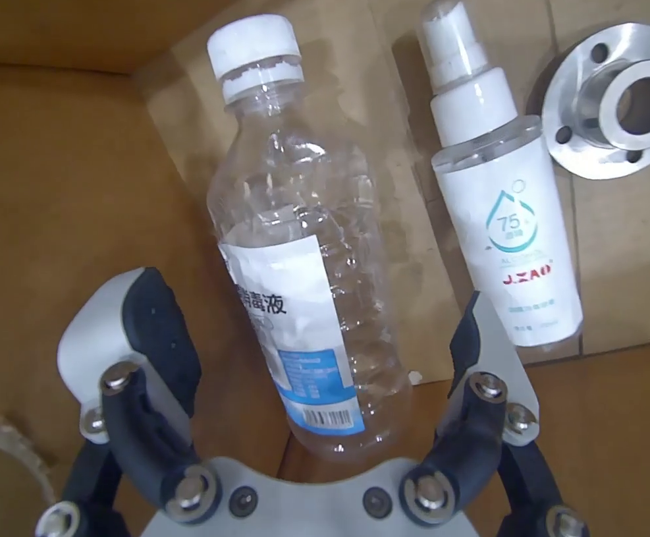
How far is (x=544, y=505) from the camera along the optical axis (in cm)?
6.3

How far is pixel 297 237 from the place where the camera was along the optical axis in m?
0.108

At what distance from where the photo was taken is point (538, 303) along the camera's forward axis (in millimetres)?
128

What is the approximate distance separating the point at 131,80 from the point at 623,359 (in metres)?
0.289

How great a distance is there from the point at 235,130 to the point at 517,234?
133mm

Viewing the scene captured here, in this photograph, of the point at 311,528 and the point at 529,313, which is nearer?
the point at 311,528

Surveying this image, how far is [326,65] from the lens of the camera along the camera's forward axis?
0.136 m

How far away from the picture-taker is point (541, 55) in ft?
0.399

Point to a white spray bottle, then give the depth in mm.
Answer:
(506,212), 119 mm

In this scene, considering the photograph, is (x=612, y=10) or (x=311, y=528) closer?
(x=311, y=528)

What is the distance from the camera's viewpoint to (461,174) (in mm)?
120

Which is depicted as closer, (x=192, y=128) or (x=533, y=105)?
(x=533, y=105)

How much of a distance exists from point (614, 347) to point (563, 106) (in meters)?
0.132

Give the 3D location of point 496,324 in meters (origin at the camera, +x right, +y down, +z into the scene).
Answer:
(0.056, 0.018, 0.104)

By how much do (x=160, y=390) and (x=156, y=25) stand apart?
0.134 m

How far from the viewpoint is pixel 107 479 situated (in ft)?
0.221

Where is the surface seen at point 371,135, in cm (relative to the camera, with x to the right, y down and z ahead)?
(2.1, -6.1, 14.5)

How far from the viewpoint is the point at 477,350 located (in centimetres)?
9.5

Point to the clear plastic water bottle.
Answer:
(292,238)
